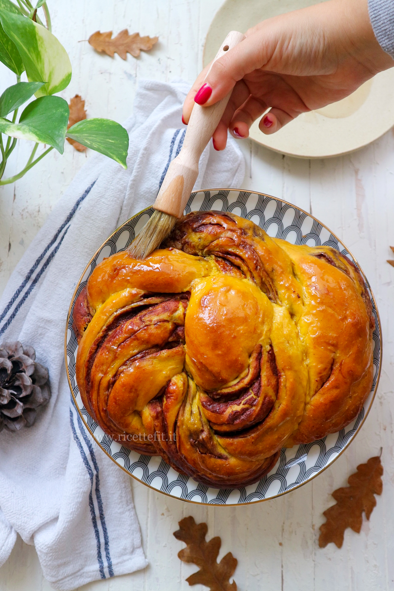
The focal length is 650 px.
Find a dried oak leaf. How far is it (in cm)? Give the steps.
Position in the image: (352, 503)
Endpoints: (324, 547), (379, 458)
Span in the image = √((379 - 324)² + (547 - 458)²) = 105 px
Real span ≈ 10.1 cm
Distance = focal length × real span / span in the image = 650 × 10.1 / 105 = 62.5 cm
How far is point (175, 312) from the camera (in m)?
0.512
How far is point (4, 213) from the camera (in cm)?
66.5
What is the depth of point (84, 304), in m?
0.553
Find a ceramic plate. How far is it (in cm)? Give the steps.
Position in the image: (291, 459)
Endpoints: (220, 503), (237, 191)
Span in the image = √((237 - 220)² + (503 - 191)²) = 312 px
Real span ≈ 27.9 cm
Distance = focal length × real span / span in the image = 650 × 27.9 / 312 = 58.1 cm
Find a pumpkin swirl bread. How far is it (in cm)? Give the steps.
Position in the image: (224, 348)
Endpoints: (78, 358), (371, 337)
Span in the image = √((371 - 78)² + (358 - 337)²) = 294 px
Real span ≈ 23.2 cm
Distance = focal length × real span / span in the image = 650 × 23.2 / 294 = 51.3 cm
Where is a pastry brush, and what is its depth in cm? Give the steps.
Position in the image: (182, 169)
Endpoints: (141, 259), (241, 34)
Span in the image = √((241 - 141)² + (259 - 34)²) = 246 px
Real span ≈ 20.3 cm
Distance = focal length × real span / span in the image = 650 × 20.3 / 246 = 53.6 cm
